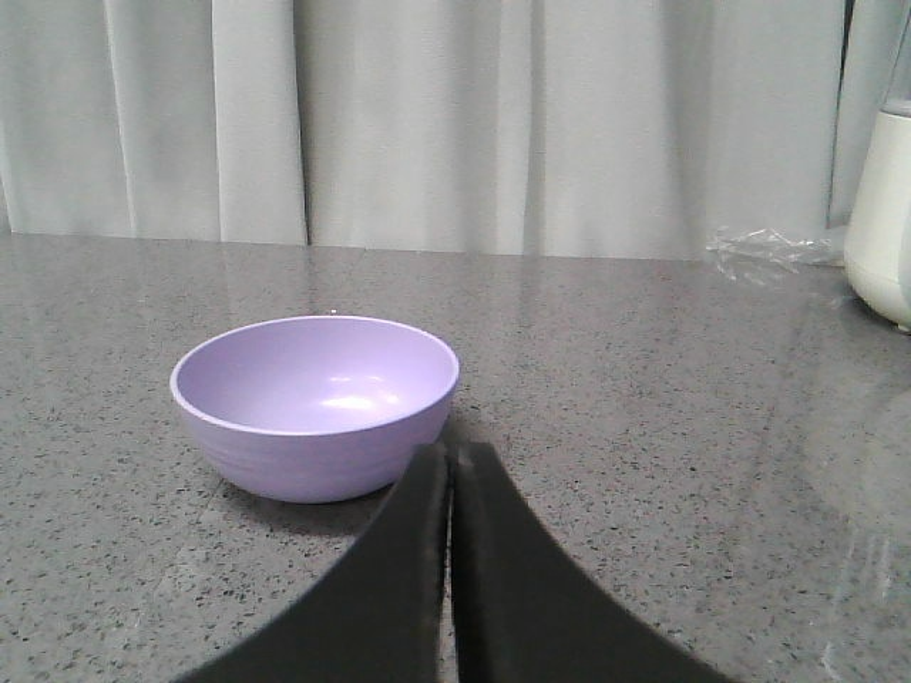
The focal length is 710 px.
will need to grip the bowl at (311, 409), how wide is it
(in cm)
About 11.3cm.
Find which of the bowl at (311, 409) and the white blender at (877, 241) lies farther from the camera.
The white blender is further away.
